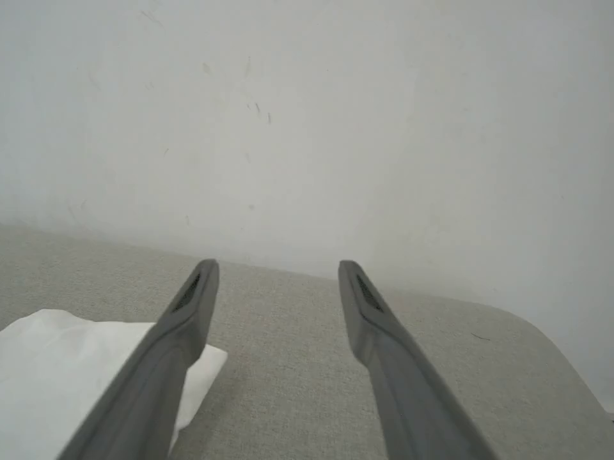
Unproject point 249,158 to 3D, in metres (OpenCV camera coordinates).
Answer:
(-0.098, -0.119, 0.522)

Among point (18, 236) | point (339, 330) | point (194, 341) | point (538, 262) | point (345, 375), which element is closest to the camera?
point (194, 341)

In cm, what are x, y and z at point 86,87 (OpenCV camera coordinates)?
(-37.7, -24.5, 49.8)

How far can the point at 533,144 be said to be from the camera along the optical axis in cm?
46.8

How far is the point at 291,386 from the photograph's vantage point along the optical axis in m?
0.276

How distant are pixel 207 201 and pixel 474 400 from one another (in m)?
0.478

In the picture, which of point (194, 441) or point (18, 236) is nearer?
point (194, 441)

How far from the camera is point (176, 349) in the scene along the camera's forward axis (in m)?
0.073

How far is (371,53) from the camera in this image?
438 millimetres

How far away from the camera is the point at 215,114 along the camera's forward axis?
49.6 centimetres

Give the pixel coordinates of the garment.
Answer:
(58, 377)

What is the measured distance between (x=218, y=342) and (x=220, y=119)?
0.352 meters

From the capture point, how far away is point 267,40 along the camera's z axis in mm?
442

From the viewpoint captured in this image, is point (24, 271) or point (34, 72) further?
point (34, 72)

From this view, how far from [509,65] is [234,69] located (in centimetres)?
37.8

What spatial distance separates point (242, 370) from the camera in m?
0.282

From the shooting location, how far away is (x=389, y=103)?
46.4cm

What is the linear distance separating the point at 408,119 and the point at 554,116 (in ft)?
0.638
